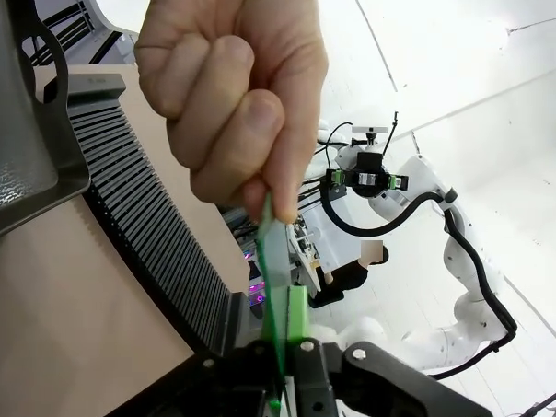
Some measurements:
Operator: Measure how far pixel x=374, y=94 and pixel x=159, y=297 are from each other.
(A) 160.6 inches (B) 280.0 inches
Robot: A
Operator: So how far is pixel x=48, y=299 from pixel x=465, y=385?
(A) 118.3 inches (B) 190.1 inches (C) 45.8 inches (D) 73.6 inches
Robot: A
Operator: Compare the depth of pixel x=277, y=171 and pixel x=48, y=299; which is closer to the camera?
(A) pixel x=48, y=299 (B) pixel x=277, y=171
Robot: B
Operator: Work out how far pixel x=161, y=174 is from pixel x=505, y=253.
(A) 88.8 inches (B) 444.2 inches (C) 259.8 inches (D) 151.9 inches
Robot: D
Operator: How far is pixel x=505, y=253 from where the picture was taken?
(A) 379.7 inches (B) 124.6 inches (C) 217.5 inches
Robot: B
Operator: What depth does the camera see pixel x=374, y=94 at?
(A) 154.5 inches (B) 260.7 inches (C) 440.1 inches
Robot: A
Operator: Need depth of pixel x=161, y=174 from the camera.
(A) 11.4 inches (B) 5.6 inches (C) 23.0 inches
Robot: C
